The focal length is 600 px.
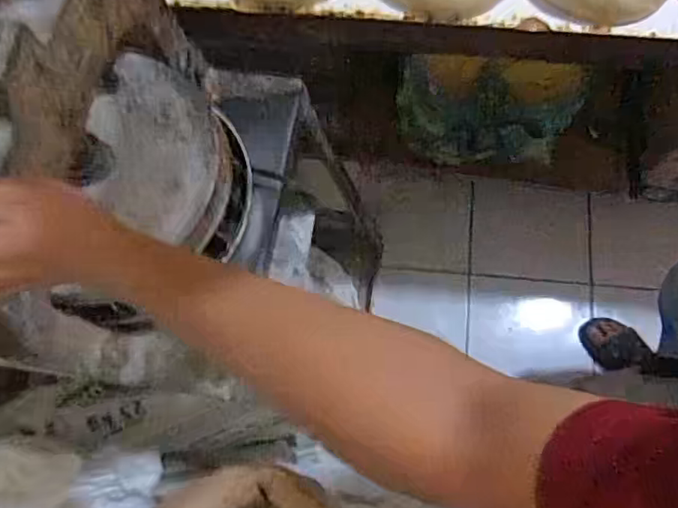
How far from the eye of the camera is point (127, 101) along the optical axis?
711mm

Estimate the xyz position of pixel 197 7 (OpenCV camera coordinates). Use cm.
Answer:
(-19.0, -33.4, 80.5)

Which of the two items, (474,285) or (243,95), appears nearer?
(243,95)

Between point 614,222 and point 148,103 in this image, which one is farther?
point 614,222

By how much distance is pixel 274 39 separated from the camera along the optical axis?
84.5 cm

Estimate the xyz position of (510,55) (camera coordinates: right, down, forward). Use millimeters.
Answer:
(335, -388, 1133)

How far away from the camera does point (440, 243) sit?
1.501 metres

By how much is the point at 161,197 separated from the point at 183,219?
3.4cm

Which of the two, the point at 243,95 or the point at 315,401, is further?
the point at 243,95

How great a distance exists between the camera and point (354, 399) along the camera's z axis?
13.49 inches

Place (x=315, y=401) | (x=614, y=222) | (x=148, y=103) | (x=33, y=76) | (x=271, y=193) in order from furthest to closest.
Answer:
(x=614, y=222), (x=271, y=193), (x=148, y=103), (x=33, y=76), (x=315, y=401)

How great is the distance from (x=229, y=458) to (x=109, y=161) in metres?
0.637

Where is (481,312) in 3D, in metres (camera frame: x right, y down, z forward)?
(0.362, 0.147, 1.502)

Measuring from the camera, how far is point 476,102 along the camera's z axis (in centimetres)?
121.4

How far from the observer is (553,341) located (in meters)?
1.476

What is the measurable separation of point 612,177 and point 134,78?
0.986 meters

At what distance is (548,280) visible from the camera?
1493 mm

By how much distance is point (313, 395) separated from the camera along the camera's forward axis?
34.6cm

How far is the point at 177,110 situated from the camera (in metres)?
0.692

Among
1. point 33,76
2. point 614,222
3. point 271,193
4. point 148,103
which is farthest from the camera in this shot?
point 614,222

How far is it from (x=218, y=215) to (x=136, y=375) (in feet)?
0.712

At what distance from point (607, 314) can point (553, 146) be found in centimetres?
48.7

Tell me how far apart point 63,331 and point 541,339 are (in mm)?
1141
